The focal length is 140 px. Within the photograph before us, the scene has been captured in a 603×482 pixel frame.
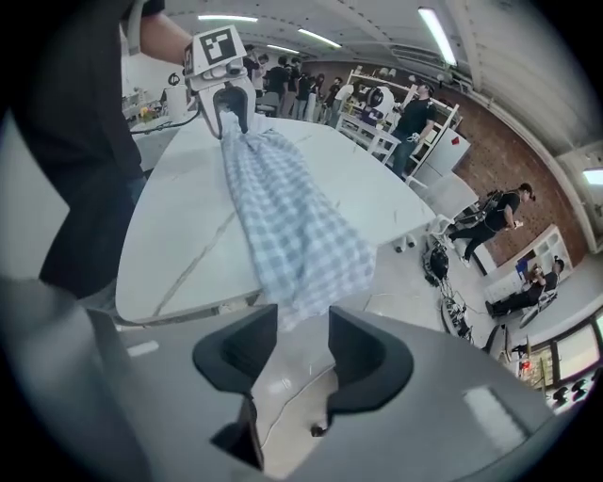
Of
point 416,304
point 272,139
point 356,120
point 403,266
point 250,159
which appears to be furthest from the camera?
point 356,120

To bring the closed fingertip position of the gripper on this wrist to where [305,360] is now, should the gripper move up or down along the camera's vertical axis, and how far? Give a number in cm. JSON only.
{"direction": "down", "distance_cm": 65.2}

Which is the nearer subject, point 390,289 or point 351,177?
point 351,177

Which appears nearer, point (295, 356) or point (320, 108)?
point (295, 356)

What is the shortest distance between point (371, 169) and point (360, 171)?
0.249 ft

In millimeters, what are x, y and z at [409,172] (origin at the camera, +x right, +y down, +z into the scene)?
(2401, -1475, 2677)

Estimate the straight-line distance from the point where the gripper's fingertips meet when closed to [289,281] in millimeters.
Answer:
38

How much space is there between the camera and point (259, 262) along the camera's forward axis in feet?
0.480

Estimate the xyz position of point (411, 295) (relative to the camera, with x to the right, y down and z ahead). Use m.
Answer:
(0.972, 0.539, 1.069)

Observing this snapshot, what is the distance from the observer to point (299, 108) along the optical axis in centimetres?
329.6

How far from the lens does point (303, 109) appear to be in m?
3.434

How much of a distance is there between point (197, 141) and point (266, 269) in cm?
39.8

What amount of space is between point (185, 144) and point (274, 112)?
3.440 m

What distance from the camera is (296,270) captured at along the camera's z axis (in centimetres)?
15.2

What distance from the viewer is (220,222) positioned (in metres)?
0.163

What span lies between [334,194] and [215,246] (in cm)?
21.5

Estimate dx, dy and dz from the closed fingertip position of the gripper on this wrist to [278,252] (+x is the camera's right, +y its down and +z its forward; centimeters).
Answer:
(-2.4, -3.5, 5.2)

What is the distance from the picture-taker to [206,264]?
13.0 centimetres

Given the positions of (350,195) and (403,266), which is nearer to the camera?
(350,195)

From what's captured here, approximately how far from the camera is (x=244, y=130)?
0.235 metres

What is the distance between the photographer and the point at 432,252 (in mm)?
1327

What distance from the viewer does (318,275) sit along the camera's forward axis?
6.02 inches

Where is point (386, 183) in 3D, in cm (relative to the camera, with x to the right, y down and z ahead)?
(24.6, -16.2, 37.9)

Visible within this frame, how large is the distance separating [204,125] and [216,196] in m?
0.426

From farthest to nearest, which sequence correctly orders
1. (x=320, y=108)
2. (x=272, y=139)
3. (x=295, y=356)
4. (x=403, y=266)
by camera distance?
(x=320, y=108)
(x=403, y=266)
(x=295, y=356)
(x=272, y=139)

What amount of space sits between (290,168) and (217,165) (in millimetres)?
145

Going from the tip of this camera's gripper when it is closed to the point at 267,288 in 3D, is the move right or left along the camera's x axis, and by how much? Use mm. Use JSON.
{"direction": "left", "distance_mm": 31}
